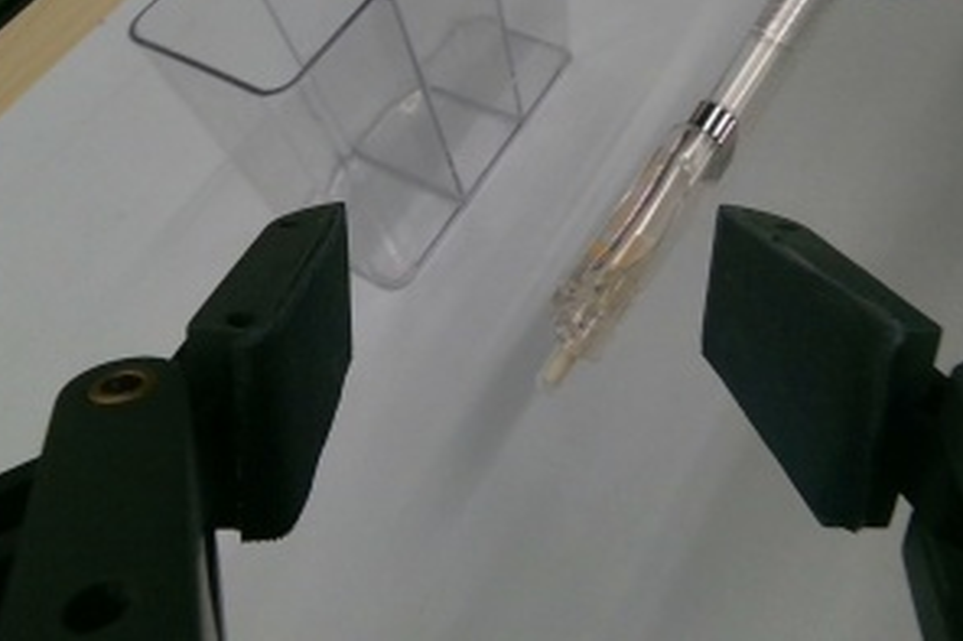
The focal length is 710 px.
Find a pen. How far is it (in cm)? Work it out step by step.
Pixel: (593, 297)
Edges: (674, 129), (724, 165)
Size in pixels = √((724 - 674)² + (165 - 129)²) = 62 px
Real size ≈ 1.2 cm
Depth = focal length · real size / size in pixels = 710 · 1.2 / 62 = 13.7 cm
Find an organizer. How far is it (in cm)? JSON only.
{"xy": [352, 37], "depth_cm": 17.5}
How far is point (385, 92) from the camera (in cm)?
19.6
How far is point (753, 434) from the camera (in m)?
0.205
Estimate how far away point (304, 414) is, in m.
0.083
